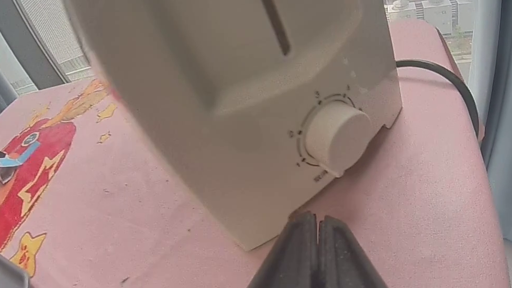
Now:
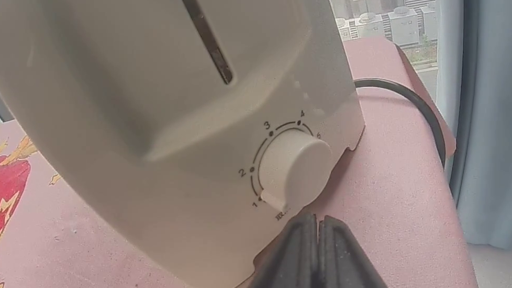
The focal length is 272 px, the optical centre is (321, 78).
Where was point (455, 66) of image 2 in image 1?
[488, 57]
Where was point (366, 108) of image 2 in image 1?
[405, 88]
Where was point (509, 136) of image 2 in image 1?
out of view
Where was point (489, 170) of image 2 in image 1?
out of view
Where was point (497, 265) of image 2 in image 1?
out of view
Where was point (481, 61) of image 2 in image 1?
out of view
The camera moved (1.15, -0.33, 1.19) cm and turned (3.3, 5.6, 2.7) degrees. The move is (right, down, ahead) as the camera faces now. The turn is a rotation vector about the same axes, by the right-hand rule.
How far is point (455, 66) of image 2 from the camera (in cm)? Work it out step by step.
In image 1: (488, 57)
Lens distortion: too large to triangulate
Depth by eye ≈ 41.8 cm
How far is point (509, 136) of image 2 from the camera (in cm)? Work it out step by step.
In image 1: out of view, so can't triangulate
Depth by eye ≈ 43.1 cm
